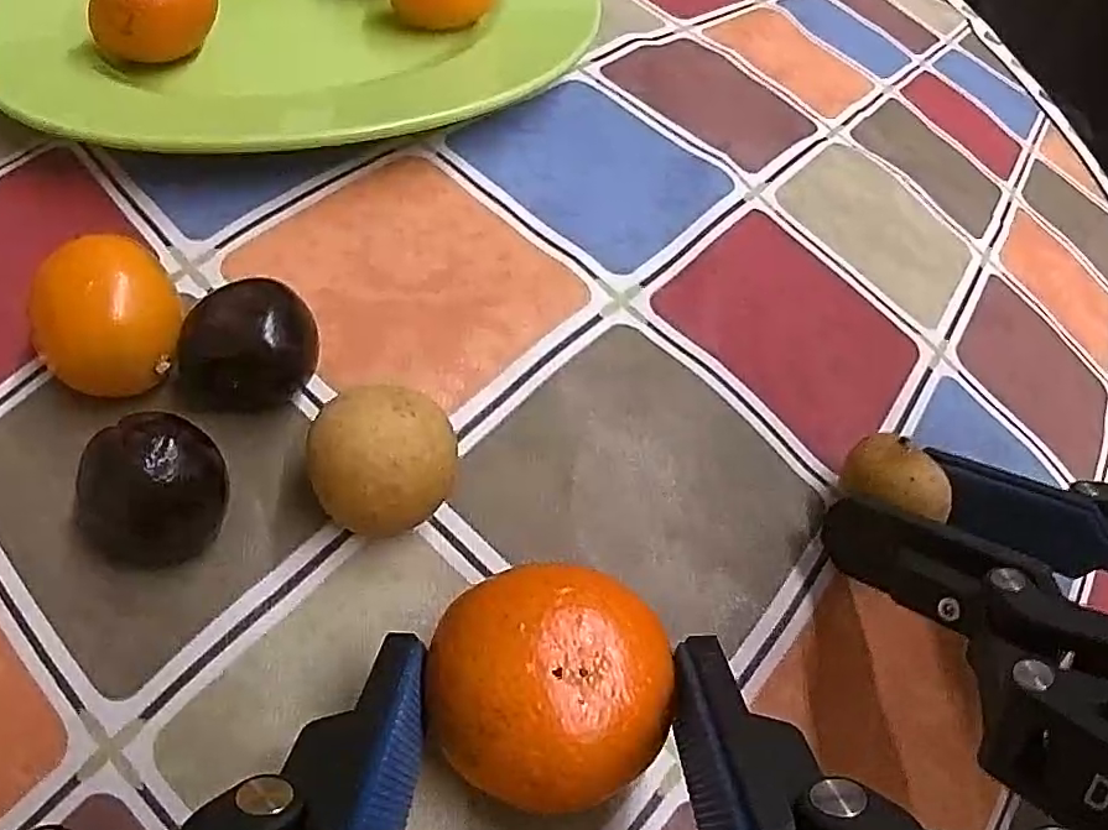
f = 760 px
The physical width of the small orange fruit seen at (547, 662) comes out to thirty-eight millimetres.
